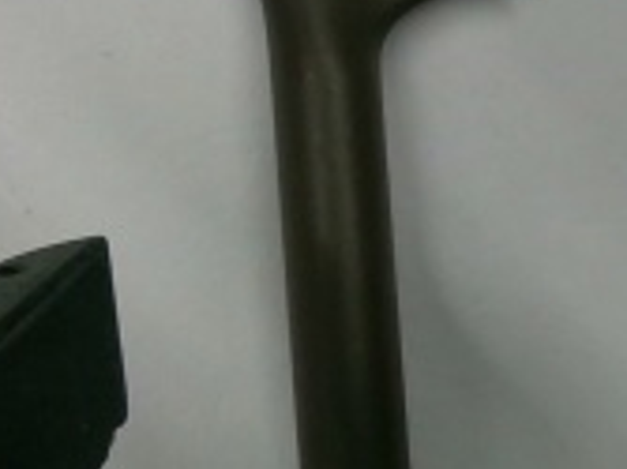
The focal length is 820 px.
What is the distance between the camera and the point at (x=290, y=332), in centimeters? 14.1 centimeters.
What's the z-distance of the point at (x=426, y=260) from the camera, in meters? 0.148 meters.
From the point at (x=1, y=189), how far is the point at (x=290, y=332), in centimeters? 5.7 centimeters.
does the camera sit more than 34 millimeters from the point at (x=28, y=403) Yes.
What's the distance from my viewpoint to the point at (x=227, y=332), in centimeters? 15.1 centimeters.
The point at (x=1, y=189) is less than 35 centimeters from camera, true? Yes.
